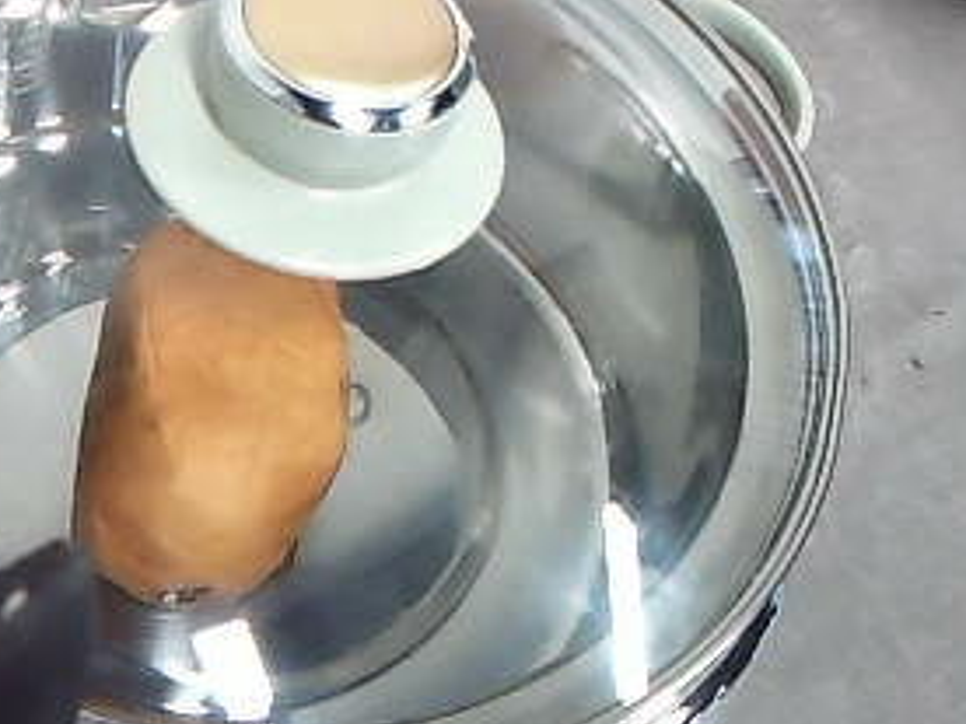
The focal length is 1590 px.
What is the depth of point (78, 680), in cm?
12.0
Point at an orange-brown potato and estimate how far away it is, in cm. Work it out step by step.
Pixel: (222, 375)
Opposite edges: (88, 396), (346, 446)
Apparent size = sqrt((346 - 88)**2 + (446 - 396)**2) = 263 px
Actual size ~ 5.7 cm
Depth = focal length * actual size / apparent size = 1590 * 5.7 / 263 = 34.5 cm
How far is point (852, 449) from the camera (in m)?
0.518
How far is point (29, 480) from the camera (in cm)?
37.9
